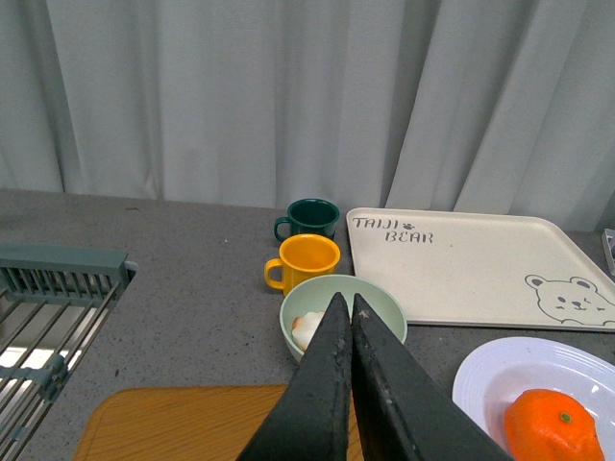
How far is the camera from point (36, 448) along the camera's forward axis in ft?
1.092

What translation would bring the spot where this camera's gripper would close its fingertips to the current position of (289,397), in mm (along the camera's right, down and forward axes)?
(-12, 6, -37)

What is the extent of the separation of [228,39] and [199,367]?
449mm

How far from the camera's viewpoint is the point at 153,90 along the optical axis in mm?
613

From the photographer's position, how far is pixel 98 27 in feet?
1.808

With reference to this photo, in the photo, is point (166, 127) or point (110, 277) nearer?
point (110, 277)

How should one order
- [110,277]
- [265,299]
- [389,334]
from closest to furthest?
[389,334], [265,299], [110,277]

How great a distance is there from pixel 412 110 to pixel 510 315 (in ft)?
1.068

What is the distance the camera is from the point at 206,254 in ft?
1.921

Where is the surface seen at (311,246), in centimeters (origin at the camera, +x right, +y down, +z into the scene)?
(0.6, 1.3, 50.8)

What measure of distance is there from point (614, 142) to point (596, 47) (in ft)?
0.521

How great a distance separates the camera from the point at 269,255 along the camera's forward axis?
59.0cm

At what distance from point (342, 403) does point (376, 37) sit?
568 mm

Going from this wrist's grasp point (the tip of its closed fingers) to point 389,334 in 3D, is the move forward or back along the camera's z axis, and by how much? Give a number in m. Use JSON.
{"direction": "back", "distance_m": 0.020}

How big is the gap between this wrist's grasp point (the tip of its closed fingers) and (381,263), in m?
0.494

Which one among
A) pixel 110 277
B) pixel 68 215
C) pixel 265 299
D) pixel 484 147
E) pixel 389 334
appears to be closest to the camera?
pixel 389 334

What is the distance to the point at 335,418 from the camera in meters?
0.061

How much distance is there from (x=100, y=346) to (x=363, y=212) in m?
0.456

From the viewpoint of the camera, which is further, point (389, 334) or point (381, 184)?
point (381, 184)

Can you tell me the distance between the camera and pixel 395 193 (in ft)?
2.216

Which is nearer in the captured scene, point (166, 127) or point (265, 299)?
point (265, 299)

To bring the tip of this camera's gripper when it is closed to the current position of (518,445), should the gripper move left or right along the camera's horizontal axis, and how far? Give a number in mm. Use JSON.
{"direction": "right", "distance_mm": 174}

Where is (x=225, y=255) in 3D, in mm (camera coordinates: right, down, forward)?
(-124, 30, 585)

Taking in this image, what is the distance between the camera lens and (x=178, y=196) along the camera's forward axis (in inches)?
28.19

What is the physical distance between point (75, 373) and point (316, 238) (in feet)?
1.020

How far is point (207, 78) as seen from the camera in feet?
1.929

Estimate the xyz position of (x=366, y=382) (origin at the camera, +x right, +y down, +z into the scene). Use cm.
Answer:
(1.2, 3.0, 7.7)
